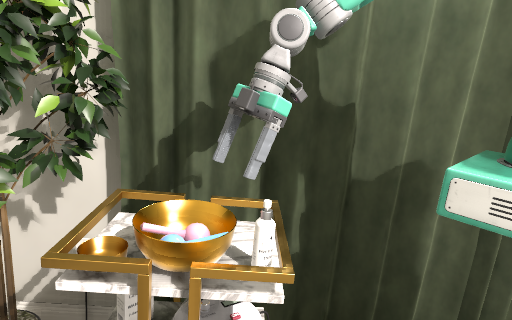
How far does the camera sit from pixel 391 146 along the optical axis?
3.345ft

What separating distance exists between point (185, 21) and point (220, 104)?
24.3 cm

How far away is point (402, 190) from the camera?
1.10m

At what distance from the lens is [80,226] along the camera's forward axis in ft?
2.05

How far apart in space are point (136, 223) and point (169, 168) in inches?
17.69

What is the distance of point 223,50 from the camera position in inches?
38.52

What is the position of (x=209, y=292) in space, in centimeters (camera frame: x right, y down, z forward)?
(-7.6, 21.6, 56.1)

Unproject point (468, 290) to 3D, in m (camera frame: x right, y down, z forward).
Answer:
(0.723, 0.444, 1.173)

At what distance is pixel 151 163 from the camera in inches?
39.77

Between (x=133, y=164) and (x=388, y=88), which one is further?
(x=133, y=164)

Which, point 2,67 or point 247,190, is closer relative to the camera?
point 2,67

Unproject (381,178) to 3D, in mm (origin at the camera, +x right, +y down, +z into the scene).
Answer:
(382, 56, 1051)

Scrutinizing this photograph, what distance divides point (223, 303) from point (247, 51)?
0.65 meters

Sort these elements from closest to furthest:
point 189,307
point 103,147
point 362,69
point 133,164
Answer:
point 189,307, point 362,69, point 133,164, point 103,147

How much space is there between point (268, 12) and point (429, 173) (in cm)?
67.6

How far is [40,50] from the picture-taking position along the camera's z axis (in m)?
0.81

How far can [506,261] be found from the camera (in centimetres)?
114.0

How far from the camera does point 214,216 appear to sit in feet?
2.33

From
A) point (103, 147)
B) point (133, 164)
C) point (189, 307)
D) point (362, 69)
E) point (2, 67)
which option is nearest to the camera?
point (189, 307)

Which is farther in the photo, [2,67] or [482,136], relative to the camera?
[482,136]

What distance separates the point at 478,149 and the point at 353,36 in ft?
1.71

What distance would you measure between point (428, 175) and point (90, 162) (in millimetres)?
1085

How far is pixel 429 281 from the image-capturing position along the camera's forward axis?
1185 millimetres
